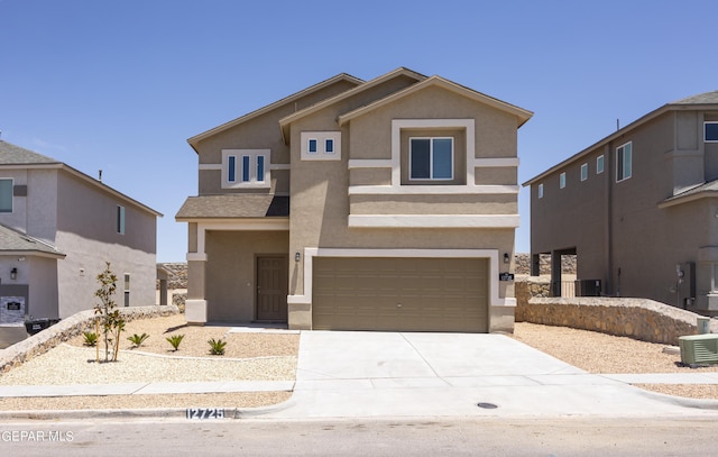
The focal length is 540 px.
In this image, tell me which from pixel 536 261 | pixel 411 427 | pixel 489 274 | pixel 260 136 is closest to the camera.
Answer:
pixel 411 427

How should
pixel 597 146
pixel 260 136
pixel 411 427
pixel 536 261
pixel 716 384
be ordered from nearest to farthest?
pixel 411 427 < pixel 716 384 < pixel 260 136 < pixel 597 146 < pixel 536 261

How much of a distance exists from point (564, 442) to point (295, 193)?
460 inches

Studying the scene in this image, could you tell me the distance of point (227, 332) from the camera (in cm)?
1627

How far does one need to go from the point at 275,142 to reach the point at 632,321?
13.5 m

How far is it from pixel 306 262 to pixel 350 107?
5246 millimetres

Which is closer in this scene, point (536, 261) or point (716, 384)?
point (716, 384)

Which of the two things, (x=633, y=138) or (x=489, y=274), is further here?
(x=633, y=138)

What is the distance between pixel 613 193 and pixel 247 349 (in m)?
17.3

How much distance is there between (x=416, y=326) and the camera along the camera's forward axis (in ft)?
55.7

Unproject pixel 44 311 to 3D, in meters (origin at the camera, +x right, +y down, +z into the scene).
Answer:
(-10.67, 2.82, 18.27)

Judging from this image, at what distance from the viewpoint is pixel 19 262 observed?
1747 cm

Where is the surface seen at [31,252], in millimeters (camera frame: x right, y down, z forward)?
(-10495, 756, 17281)

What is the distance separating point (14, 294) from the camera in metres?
17.4

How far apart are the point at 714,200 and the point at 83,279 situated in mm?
22529

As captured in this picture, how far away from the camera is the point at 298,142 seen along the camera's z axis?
1722 centimetres

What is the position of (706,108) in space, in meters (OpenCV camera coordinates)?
(11.83, -4.09, 18.34)

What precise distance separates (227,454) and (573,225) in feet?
79.5

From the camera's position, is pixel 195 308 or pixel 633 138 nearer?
pixel 195 308

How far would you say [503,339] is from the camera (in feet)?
51.2

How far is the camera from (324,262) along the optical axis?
17141 mm

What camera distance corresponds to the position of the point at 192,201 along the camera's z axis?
1880 centimetres

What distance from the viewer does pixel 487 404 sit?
9.05 metres
